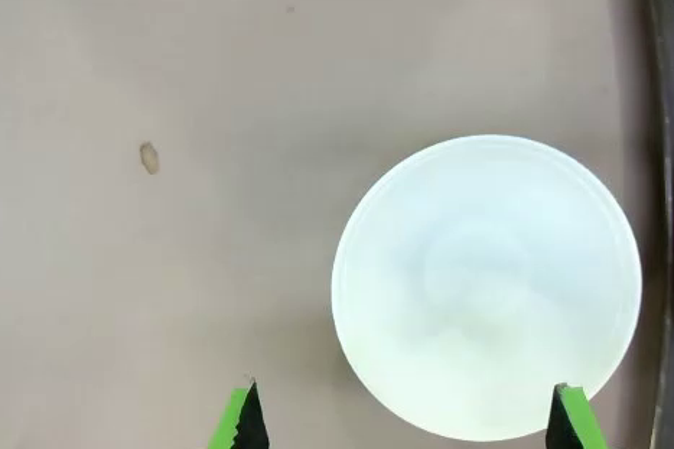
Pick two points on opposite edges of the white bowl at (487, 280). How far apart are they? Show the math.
True span: about 11.1 cm
Edges: (357, 372), (614, 200)
Apparent span = sqrt((614 - 357)^2 + (372 - 200)^2) = 309 px
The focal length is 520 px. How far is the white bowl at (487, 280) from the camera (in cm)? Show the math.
Distance from the camera = focal length * true span / apparent span = 520 * 11.1 / 309 = 18.7 cm
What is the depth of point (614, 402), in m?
0.234
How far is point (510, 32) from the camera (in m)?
0.214
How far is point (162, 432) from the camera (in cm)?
25.4
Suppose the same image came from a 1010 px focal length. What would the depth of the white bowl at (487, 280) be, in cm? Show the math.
Distance from the camera = focal length * true span / apparent span = 1010 * 11.1 / 309 = 36.3 cm
